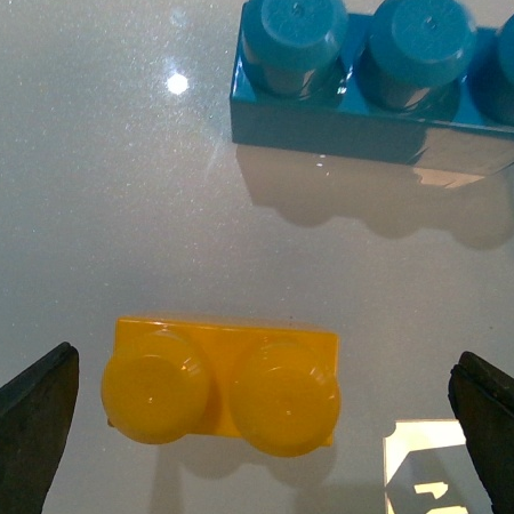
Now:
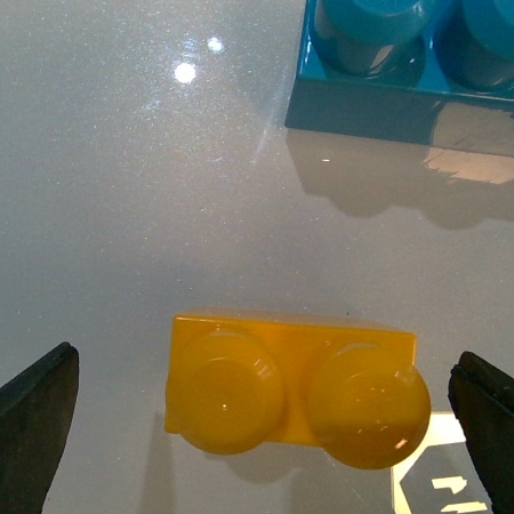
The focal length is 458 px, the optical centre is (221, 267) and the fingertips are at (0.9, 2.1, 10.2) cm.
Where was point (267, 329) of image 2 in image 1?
[202, 330]
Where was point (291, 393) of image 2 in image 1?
[222, 390]
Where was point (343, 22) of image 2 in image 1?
[264, 51]
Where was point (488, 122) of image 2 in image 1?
[409, 140]
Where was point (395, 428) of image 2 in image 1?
[306, 419]
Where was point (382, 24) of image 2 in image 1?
[298, 53]
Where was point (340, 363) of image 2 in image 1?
[260, 361]
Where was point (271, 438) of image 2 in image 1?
[198, 430]
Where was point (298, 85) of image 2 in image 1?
[234, 106]
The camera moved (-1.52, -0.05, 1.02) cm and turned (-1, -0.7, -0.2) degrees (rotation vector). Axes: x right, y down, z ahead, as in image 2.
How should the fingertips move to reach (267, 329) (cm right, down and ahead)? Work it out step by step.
In image 1: (202, 330)
Lens distortion: small
Corrected for the turn = (202, 330) rotated by (1, 0.7, 0.2) degrees = (207, 322)
Parallax in x = 207 - 267 = -60 px
Pixels from centre = 207 - 221 = -14 px
Depth = (focal length * move right - pixels from centre * move ahead) / parallax = (458 * (-1.52) - (-14) * 1.02) / (-60) = (-696.16 - (-14.28)) / (-60) = -681.88 / (-60) = 11.4 cm
Right of the camera = (x - centre x) * depth / focal length = (267 - 221) * 11.4 / 458 = 1.1 cm
Down from the camera = (y - centre y) * depth / focal length = (329 - 267) * 11.4 / 458 = 1.5 cm
Offset = (right, down, depth) - fingertips = (1.1, 1.5, 11.4) - (0.9, 2.1, 10.2) = (0.2, -0.6, 1.2) cm
Is that point where the fingertips would close? maybe
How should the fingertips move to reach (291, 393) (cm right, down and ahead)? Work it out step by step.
In image 1: (222, 390)
Lens distortion: small
Corrected for the turn = (222, 390) rotated by (1, 0.7, 0.2) degrees = (227, 381)
Parallax in x = 227 - 291 = -64 px
Pixels from centre = 227 - 221 = 6 px
Depth = (focal length * move right - pixels from centre * move ahead) / parallax = (458 * (-1.52) - 6 * 1.02) / (-64) = (-696.16 - 6.12) / (-64) = -702.28 / (-64) = 11.0 cm
Right of the camera = (x - centre x) * depth / focal length = (291 - 221) * 11.0 / 458 = 1.7 cm
Down from the camera = (y - centre y) * depth / focal length = (393 - 267) * 11.0 / 458 = 3.0 cm
Offset = (right, down, depth) - fingertips = (1.7, 3.0, 11.0) - (0.9, 2.1, 10.2) = (0.8, 0.9, 0.8) cm
Is that point where the fingertips would close? maybe
